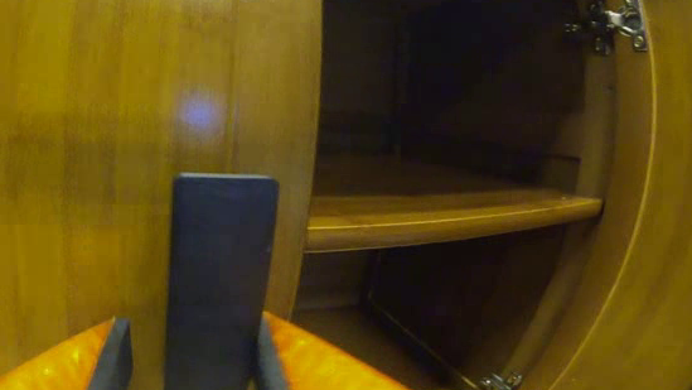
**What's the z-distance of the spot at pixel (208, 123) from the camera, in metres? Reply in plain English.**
Roughly 0.132 metres from the viewpoint.

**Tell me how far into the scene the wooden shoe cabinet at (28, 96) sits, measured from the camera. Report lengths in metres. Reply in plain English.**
Approximately 0.097 metres.

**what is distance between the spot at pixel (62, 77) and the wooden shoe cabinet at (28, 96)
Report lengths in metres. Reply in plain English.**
Around 0.014 metres.

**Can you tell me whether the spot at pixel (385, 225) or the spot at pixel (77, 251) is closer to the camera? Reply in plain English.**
The closer one is the spot at pixel (77, 251).

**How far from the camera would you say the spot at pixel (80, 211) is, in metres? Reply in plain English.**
The spot at pixel (80, 211) sits about 0.117 metres away.

